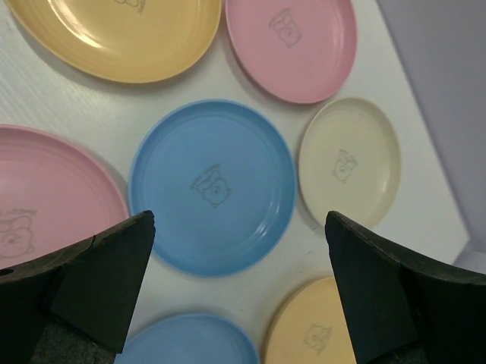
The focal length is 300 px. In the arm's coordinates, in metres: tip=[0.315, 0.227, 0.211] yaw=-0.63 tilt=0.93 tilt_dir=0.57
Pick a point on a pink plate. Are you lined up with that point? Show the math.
Pink plate: at (294, 45)
Spot straight below the gripper: (166, 192)
Gap right in the picture ≈ 0.166 m
Gap up in the picture ≈ 0.189 m
Picture right, in the arm's axes = (cos(yaw), sin(yaw)) = (cos(-0.63), sin(-0.63)) = (0.808, -0.589)
Picture up, in the arm's axes = (-sin(yaw), cos(yaw)) = (0.589, 0.808)
Move = gap right * picture right + gap up * picture up = 0.166 * (0.808, -0.589) + 0.189 * (0.589, 0.808) = (0.245, 0.055) m
Goal = tip + move = (0.315, 0.227) + (0.245, 0.055) = (0.560, 0.282) m
Length of the move = sqrt(0.245^2 + 0.055^2) = 0.251 m
Lined up (within 0.02 m)? 0.251 >= 0.02, so no
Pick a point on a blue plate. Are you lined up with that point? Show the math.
Blue plate: at (213, 170)
Spot straight below the gripper: (166, 192)
Gap right in the picture ≈ 0.055 m
Gap up in the picture ≈ 0.025 m
Picture right, in the arm's axes = (cos(yaw), sin(yaw)) = (cos(-0.63), sin(-0.63)) = (0.808, -0.589)
Picture up, in the arm's axes = (-sin(yaw), cos(yaw)) = (0.589, 0.808)
Move = gap right * picture right + gap up * picture up = 0.055 * (0.808, -0.589) + 0.025 * (0.589, 0.808) = (0.059, -0.012) m
Goal = tip + move = (0.315, 0.227) + (0.059, -0.012) = (0.374, 0.215) m
Length of the move = sqrt(0.059^2 + (-0.012)^2) = 0.060 m
Lined up (within 0.02 m)? 0.060 >= 0.02, so no
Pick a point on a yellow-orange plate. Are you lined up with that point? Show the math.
Yellow-orange plate: at (122, 41)
Spot straight below the gripper: (166, 192)
Gap right in the picture ≈ -0.043 m
Gap up in the picture ≈ 0.156 m
Picture right, in the arm's axes = (cos(yaw), sin(yaw)) = (cos(-0.63), sin(-0.63)) = (0.808, -0.589)
Picture up, in the arm's axes = (-sin(yaw), cos(yaw)) = (0.589, 0.808)
Move = gap right * picture right + gap up * picture up = -0.043 * (0.808, -0.589) + 0.156 * (0.589, 0.808) = (0.057, 0.151) m
Goal = tip + move = (0.315, 0.227) + (0.057, 0.151) = (0.372, 0.378) m
Length of the move = sqrt(0.057^2 + 0.151^2) = 0.161 m
Lined up (within 0.02 m)? 0.161 >= 0.02, so no
